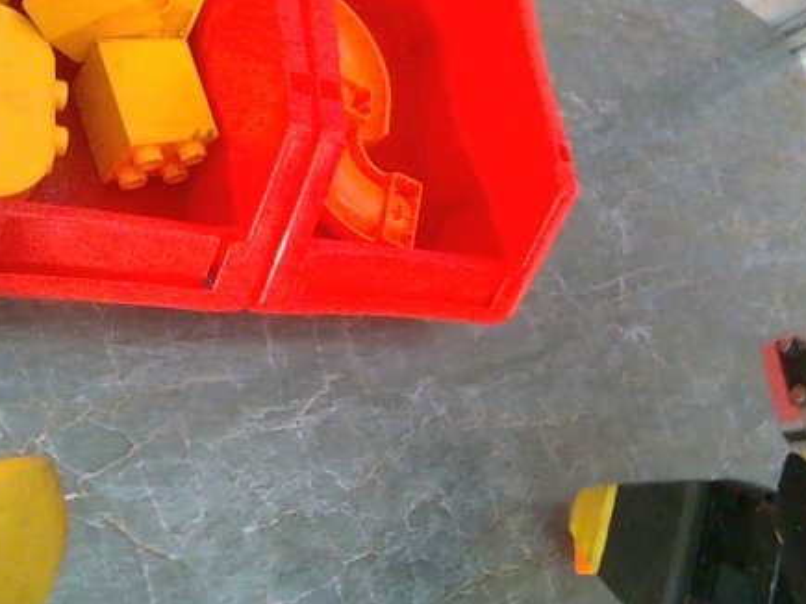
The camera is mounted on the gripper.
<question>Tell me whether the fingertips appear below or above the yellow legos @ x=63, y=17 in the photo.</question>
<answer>Below</answer>
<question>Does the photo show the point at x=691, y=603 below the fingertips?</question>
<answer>Yes</answer>
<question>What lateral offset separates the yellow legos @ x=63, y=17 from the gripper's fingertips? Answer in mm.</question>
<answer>Left: 108 millimetres</answer>
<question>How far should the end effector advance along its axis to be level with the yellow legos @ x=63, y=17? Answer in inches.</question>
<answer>Roughly 6.1 inches</answer>
